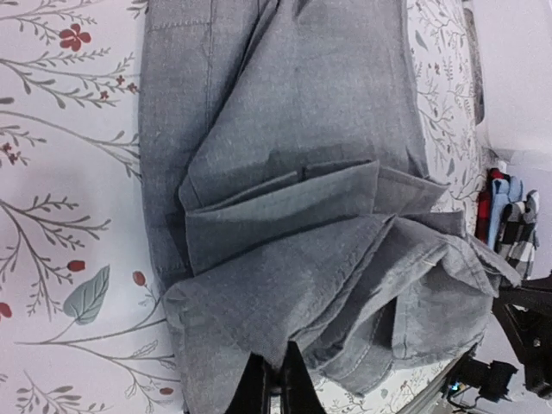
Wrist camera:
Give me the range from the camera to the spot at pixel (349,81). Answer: I'd say 17.1 centimeters.
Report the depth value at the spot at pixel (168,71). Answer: The depth is 12.4 centimeters.
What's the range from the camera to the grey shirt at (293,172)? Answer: 14.3 centimeters from the camera.
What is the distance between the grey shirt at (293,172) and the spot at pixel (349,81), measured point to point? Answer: Best guess: 7.8 centimeters.
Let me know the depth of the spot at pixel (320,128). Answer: 15.9 centimeters, roughly.
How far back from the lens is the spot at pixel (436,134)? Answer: I'd say 29.3 centimeters.
